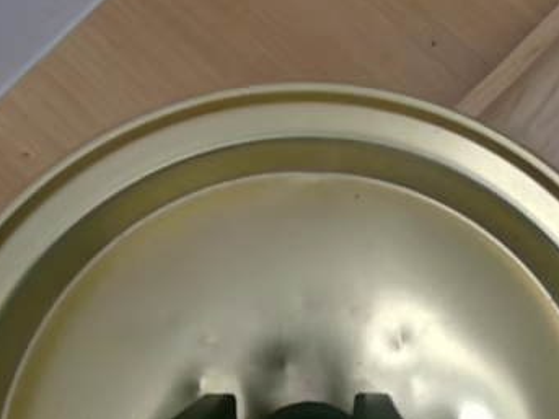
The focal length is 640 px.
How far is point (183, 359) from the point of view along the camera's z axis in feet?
0.487

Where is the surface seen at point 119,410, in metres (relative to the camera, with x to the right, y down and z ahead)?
(-0.036, 0.046, 0.148)

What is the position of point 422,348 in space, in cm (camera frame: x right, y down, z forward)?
(3.3, 3.2, 14.3)

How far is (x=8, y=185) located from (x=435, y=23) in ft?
0.610

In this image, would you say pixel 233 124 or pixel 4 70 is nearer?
pixel 233 124

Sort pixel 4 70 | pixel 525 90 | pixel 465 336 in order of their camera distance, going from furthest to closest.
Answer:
pixel 4 70 > pixel 525 90 > pixel 465 336

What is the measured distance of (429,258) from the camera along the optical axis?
5.73 inches

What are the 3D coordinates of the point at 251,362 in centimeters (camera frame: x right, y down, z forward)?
(-0.6, 3.6, 14.7)

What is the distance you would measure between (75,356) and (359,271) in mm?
68

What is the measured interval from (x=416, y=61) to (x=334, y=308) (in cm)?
14.6

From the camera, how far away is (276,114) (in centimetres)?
14.7

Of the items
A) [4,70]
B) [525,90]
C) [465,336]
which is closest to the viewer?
[465,336]

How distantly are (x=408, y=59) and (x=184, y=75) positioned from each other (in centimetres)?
9.2

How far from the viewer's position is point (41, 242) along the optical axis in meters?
0.147

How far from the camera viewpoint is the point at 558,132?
0.758 feet

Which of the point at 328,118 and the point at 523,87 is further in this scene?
the point at 523,87

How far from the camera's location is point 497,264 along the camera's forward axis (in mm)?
143

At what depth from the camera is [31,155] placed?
0.277m

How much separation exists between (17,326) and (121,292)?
0.023 m

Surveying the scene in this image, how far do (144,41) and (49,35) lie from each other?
0.040 metres

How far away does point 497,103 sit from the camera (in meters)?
0.232

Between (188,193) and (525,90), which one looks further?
(525,90)

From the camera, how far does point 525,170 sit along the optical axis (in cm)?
13.9
